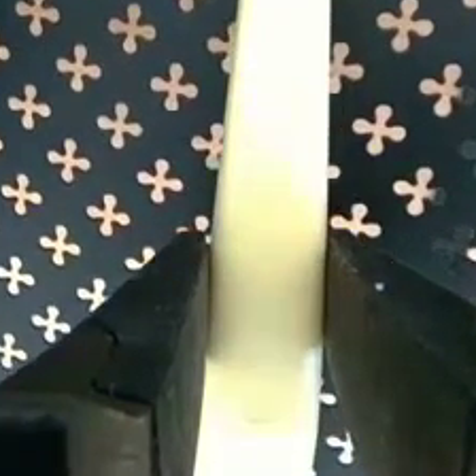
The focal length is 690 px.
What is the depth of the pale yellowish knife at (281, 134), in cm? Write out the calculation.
Real size ≈ 1.4 cm
Opposite edges: (226, 129), (328, 140)
Size in pixels = sqrt((328 - 226)^2 + (140 - 129)^2) = 103 px
Depth = focal length * real size / size in pixels = 690 * 1.4 / 103 = 9.4 cm
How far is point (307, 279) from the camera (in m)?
0.101
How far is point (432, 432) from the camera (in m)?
0.066
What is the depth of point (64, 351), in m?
0.067
